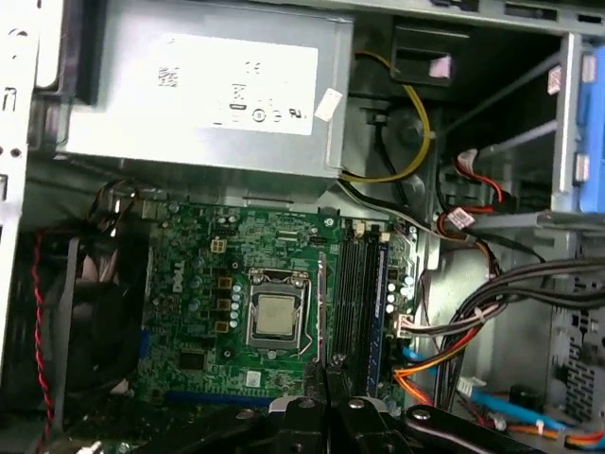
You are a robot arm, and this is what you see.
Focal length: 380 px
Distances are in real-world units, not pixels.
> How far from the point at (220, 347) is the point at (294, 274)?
8.7cm
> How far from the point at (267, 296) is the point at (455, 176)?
19.6cm
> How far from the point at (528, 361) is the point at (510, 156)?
20.9cm
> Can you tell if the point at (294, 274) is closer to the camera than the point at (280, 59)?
no
